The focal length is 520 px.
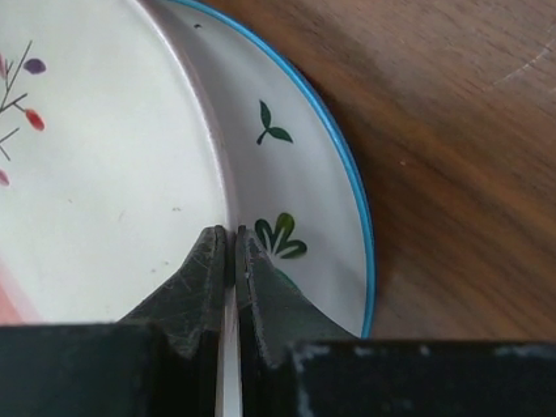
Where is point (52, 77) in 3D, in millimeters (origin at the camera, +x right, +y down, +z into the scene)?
(-84, -49, 183)

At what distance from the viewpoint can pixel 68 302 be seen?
199 millimetres

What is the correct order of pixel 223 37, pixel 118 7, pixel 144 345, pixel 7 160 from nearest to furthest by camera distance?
pixel 144 345 → pixel 118 7 → pixel 223 37 → pixel 7 160

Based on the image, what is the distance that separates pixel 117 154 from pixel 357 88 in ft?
0.326

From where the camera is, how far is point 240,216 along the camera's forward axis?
0.471ft

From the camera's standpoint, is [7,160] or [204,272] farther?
[7,160]

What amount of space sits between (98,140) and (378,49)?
0.113 metres

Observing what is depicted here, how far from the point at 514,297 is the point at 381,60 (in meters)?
0.105

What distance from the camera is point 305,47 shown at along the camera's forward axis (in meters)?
0.211

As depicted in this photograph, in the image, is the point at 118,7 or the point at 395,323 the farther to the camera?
the point at 395,323

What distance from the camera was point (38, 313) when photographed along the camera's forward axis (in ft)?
0.686

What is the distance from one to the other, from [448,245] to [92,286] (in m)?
0.140

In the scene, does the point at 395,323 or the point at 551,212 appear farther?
the point at 395,323

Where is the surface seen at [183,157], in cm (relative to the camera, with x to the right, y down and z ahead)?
(-2.8, -1.5, 15.2)

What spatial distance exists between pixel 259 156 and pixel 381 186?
7.4 centimetres

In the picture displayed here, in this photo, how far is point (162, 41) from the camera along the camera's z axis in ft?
0.491

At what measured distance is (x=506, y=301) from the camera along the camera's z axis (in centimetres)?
20.9

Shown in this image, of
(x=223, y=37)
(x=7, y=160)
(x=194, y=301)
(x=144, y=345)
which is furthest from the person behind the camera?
(x=7, y=160)

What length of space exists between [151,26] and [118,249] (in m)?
0.077

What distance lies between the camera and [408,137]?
0.207m

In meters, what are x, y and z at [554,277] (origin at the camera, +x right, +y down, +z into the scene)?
(0.103, 0.026, 0.202)

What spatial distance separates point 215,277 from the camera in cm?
10.4

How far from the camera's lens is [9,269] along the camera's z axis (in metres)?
0.218
